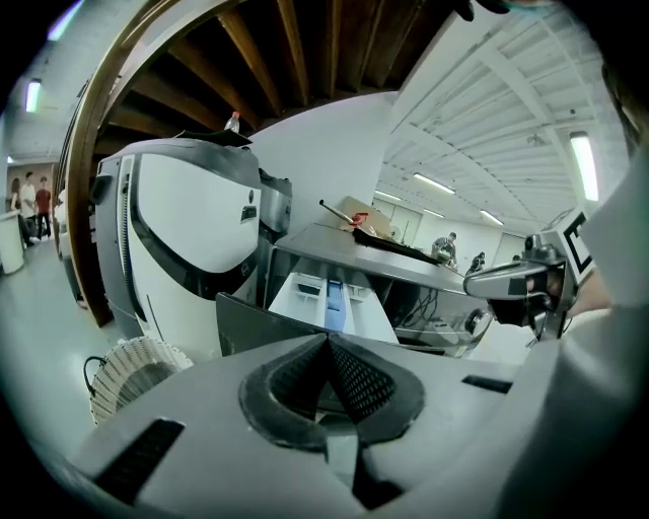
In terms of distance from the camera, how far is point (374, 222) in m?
1.497

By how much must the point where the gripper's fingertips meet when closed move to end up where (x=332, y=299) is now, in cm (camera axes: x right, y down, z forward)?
(0.2, 0.8, 12.2)

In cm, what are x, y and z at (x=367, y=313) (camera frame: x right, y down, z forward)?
(6.3, 8.1, 21.8)

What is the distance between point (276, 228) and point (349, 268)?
990 mm

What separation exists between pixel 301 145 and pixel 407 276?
1.644 metres

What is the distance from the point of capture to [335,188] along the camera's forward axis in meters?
1.518

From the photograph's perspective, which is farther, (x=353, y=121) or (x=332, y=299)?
(x=353, y=121)

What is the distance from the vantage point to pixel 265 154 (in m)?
1.328

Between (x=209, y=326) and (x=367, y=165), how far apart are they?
1.824m

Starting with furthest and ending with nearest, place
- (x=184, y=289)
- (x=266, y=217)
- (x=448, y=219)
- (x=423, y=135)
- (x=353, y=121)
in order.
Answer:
(x=448, y=219) > (x=423, y=135) > (x=353, y=121) > (x=266, y=217) > (x=184, y=289)

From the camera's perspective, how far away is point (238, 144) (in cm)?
44.5

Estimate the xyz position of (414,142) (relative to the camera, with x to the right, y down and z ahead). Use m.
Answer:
(1.533, -2.042, 2.050)

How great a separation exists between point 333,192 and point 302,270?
147.6 centimetres

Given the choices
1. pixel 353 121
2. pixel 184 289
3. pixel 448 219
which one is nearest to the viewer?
pixel 184 289

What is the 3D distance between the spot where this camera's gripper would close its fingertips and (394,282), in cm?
16.5

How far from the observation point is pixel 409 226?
4.800m

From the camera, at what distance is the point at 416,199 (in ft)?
14.345

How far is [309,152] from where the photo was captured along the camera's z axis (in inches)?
53.52

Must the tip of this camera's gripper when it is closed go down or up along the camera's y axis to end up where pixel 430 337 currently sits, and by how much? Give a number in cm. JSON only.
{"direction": "down", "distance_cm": 11.2}

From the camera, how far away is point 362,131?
1.305 metres

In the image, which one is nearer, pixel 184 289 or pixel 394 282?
pixel 394 282

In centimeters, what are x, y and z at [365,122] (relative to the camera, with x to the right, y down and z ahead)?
(41.8, -145.4, 126.3)

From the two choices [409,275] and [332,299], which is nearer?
[332,299]

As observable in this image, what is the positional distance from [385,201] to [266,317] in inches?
203.22

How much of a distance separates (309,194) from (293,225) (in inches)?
14.81

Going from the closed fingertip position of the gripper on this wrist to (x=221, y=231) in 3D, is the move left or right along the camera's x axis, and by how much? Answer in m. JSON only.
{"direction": "left", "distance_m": 0.323}

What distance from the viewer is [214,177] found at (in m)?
0.331
